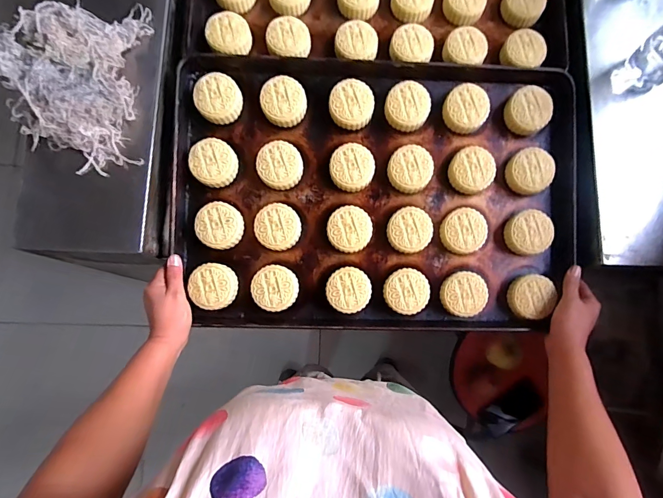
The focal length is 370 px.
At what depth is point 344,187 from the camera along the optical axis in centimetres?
55.7

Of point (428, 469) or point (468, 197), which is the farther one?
point (468, 197)

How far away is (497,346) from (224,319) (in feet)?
2.152

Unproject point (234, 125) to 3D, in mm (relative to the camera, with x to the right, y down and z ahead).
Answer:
(-148, -188, 599)

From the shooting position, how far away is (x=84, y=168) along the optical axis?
553mm

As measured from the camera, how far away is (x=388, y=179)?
57.7 cm

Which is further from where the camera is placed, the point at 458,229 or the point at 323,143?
the point at 323,143

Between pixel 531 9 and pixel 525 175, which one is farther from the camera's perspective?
pixel 531 9

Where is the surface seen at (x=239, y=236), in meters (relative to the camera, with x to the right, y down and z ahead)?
(-0.134, -0.017, 0.564)

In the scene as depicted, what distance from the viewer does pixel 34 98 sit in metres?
0.525

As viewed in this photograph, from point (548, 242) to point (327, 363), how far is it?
39.62 inches

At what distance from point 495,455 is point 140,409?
853 mm

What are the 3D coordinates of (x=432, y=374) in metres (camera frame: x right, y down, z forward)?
(0.415, 0.512, 1.441)

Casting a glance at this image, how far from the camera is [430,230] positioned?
0.539 m

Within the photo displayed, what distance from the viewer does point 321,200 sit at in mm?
578

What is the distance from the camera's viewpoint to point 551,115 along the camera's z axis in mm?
548

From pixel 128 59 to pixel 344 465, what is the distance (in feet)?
2.097

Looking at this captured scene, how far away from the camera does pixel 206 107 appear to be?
1.861 feet

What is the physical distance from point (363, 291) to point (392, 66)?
337 millimetres

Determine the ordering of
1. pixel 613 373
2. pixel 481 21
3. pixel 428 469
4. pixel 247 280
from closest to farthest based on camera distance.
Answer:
pixel 428 469 < pixel 247 280 < pixel 481 21 < pixel 613 373

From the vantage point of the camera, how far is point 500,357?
0.845 m

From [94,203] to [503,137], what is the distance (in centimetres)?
62.1

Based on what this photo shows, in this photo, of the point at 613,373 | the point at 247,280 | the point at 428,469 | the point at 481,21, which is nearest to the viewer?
the point at 428,469
